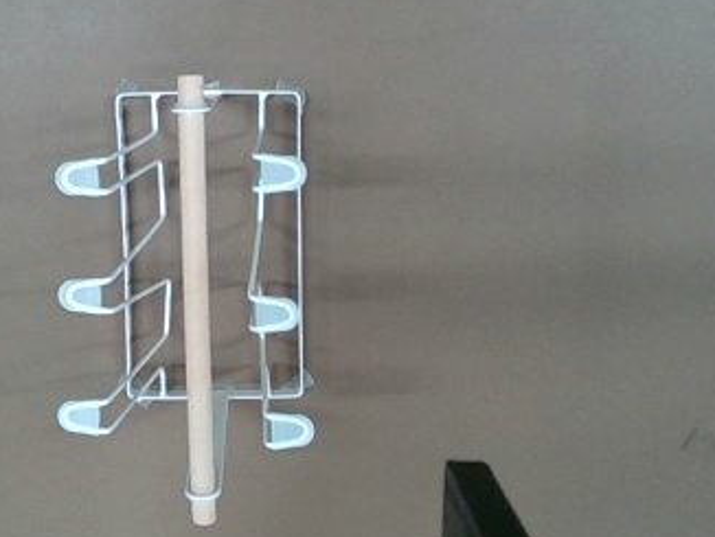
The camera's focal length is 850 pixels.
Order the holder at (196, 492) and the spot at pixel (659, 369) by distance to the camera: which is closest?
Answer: That's the holder at (196, 492).
